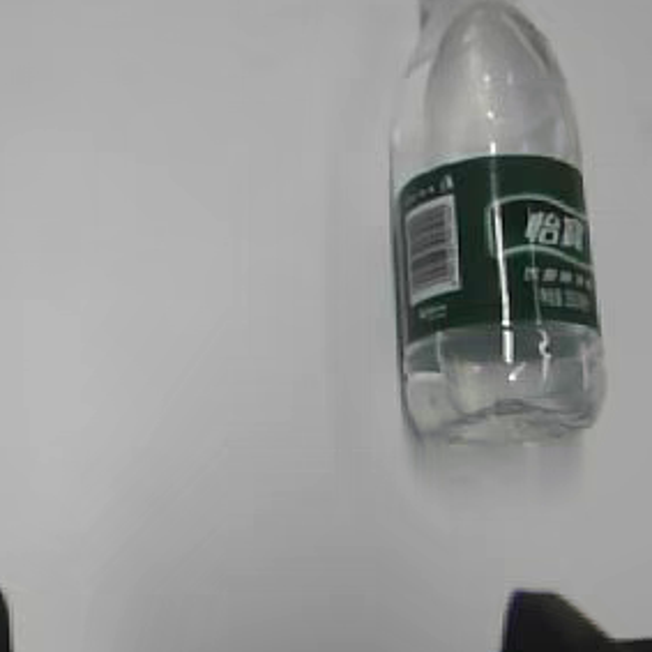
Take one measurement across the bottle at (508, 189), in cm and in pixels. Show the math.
Actual size ≈ 5.8 cm
Endpoints: (392, 199), (581, 184)
Size in pixels = √((581 - 392)² + (199 - 184)²) = 190 px
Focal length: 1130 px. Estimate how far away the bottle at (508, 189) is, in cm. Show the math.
Distance from the camera = focal length · actual size / size in pixels = 1130 · 5.8 / 190 = 34.5 cm
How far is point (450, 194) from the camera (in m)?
0.35
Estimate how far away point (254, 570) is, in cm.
36.2
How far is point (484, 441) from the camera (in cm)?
37.1
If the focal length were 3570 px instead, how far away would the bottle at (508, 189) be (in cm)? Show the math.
Distance from the camera = focal length · actual size / size in pixels = 3570 · 5.8 / 190 = 109.0 cm
